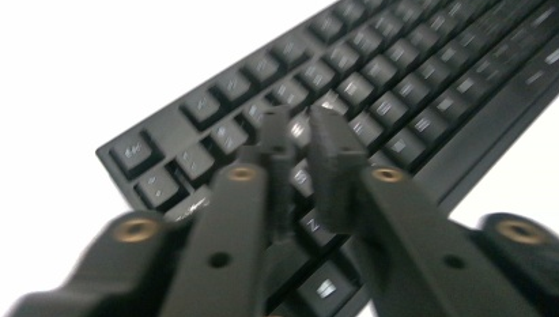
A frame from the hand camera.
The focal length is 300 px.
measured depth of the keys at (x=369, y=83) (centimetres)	15.4
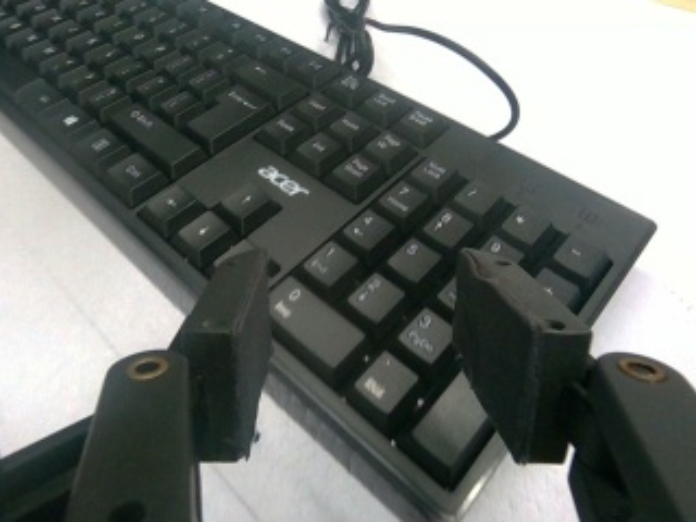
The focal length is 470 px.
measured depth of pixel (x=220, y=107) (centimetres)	19.7
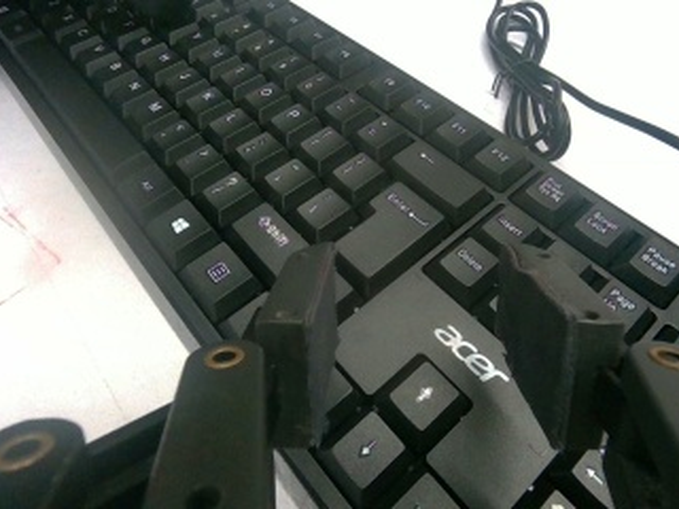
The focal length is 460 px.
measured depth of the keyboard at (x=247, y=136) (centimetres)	17.6
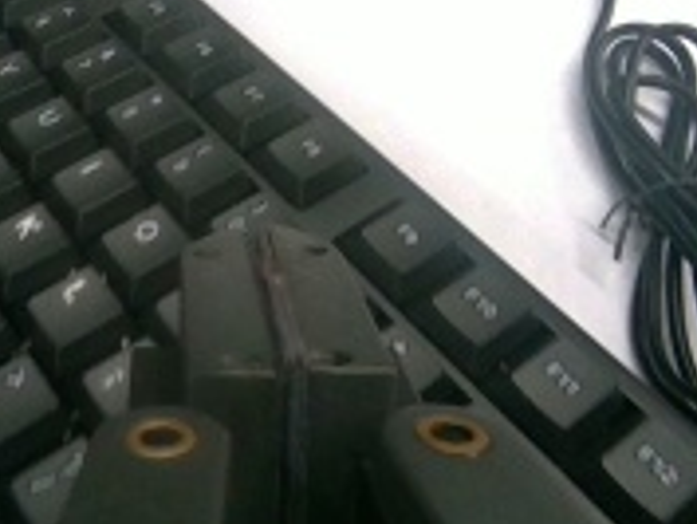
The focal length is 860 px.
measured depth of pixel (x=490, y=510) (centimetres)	6.6
